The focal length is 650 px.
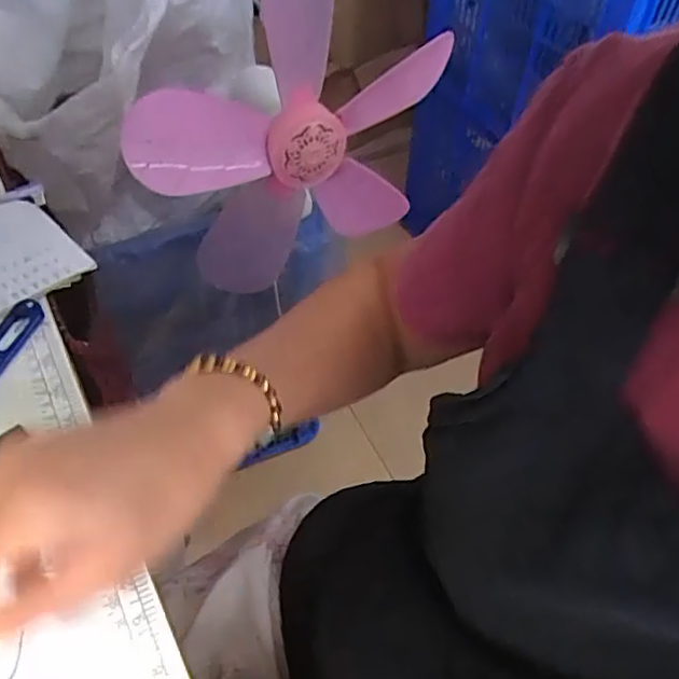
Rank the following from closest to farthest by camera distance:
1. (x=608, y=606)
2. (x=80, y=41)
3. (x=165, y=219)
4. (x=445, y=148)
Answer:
(x=608, y=606), (x=80, y=41), (x=165, y=219), (x=445, y=148)

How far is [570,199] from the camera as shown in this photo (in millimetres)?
235

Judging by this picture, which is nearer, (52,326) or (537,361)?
(537,361)

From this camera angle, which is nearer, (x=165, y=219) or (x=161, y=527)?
(x=161, y=527)

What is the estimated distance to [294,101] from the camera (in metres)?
0.52

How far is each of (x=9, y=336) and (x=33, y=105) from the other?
353 millimetres

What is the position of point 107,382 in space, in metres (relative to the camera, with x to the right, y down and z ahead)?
(-0.183, 0.033, 0.502)

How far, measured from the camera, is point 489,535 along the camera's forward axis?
0.24 m

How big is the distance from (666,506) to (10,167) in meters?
0.61

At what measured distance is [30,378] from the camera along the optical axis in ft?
1.30

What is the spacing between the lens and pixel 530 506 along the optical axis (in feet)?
0.75

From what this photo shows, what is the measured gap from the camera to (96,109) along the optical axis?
521 mm

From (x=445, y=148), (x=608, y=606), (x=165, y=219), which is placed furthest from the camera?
(x=445, y=148)

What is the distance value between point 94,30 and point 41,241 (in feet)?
1.02

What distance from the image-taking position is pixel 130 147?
1.563 feet

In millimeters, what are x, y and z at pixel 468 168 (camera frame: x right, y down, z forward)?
(276, -368, 1425)

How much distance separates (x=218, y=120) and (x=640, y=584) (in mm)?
431

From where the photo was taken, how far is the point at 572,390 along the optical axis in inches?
8.59

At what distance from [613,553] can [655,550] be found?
1.4 cm

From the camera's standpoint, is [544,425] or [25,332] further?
[25,332]

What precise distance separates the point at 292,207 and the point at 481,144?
0.94 metres

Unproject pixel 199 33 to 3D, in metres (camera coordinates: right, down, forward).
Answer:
(-0.131, -0.286, 0.606)

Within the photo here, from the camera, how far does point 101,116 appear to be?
525mm
